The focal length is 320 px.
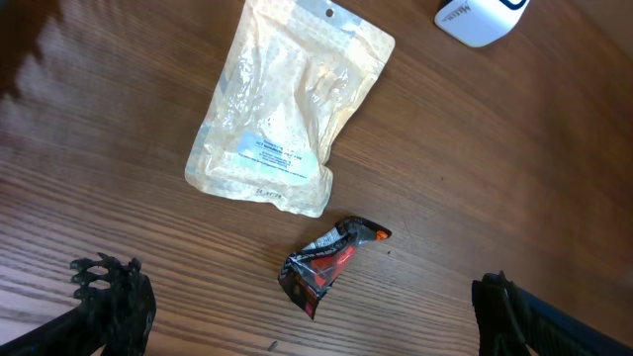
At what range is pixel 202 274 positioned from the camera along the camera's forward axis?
0.321 metres

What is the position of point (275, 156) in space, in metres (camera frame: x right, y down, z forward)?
(-0.041, -0.022, 0.314)

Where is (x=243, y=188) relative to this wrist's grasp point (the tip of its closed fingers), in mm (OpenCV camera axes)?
(-72, -24, 222)

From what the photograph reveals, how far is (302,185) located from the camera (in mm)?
323

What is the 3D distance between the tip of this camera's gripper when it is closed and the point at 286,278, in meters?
0.258

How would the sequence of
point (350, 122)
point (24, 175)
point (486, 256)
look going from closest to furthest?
point (24, 175)
point (350, 122)
point (486, 256)

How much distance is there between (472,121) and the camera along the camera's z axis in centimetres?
44.8

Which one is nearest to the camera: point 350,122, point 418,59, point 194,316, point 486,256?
point 194,316

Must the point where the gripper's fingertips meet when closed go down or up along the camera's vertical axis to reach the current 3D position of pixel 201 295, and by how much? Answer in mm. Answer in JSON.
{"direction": "down", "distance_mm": 84}

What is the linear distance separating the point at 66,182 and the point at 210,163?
0.121m

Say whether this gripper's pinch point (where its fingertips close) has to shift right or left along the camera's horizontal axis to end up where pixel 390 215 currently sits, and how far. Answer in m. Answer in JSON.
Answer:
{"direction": "right", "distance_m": 0.092}

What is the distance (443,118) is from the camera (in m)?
0.429

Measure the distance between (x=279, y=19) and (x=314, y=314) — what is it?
308 millimetres

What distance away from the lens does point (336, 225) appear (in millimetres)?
366

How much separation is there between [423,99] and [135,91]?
329 mm

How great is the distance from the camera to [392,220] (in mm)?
404

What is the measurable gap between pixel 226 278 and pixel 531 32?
55.6cm

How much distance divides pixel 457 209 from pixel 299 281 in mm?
249

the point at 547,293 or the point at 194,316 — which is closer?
the point at 194,316

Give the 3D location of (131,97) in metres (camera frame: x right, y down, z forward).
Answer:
(-0.170, -0.074, 0.291)

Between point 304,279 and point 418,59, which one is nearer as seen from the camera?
point 304,279

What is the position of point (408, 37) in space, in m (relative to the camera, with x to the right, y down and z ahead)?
(0.114, -0.178, 0.401)

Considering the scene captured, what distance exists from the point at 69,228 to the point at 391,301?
1.170 ft

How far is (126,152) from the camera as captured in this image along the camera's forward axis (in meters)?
0.291

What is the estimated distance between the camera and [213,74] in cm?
31.6

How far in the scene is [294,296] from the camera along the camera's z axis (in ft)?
1.112

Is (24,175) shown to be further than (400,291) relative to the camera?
No
